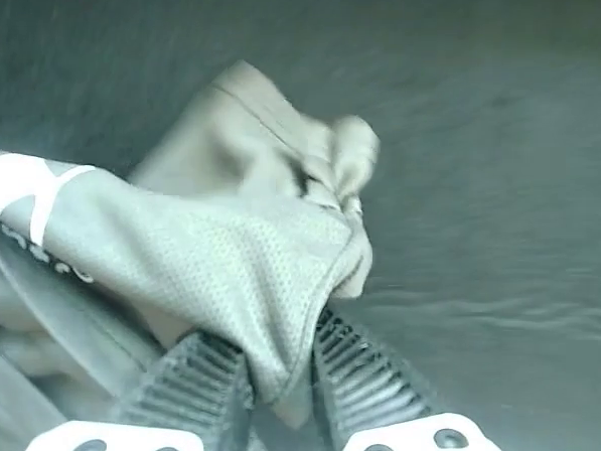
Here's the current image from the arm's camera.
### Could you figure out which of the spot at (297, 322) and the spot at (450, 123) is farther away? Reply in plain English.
In this photo, of the spot at (297, 322) and the spot at (450, 123), the more distant one is the spot at (450, 123).

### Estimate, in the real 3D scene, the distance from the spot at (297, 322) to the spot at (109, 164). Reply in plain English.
The actual distance between the spot at (297, 322) and the spot at (109, 164) is close to 14.8 centimetres.

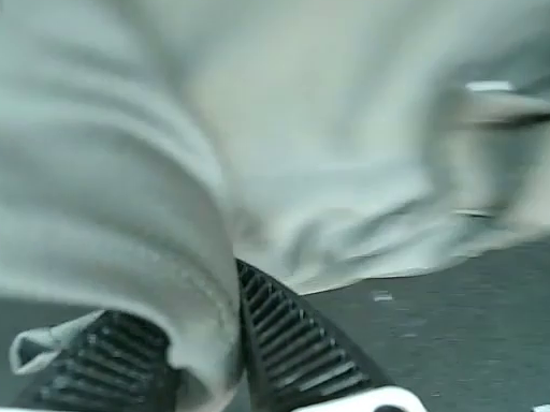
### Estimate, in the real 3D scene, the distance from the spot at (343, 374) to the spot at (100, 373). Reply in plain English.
The actual distance between the spot at (343, 374) and the spot at (100, 373) is close to 4.9 centimetres.

